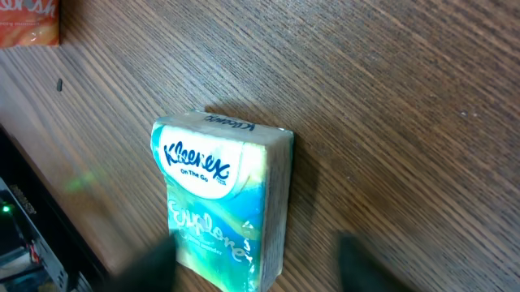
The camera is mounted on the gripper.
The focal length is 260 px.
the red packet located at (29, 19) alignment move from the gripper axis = left by 13cm and up by 7cm
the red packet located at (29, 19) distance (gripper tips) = 18cm
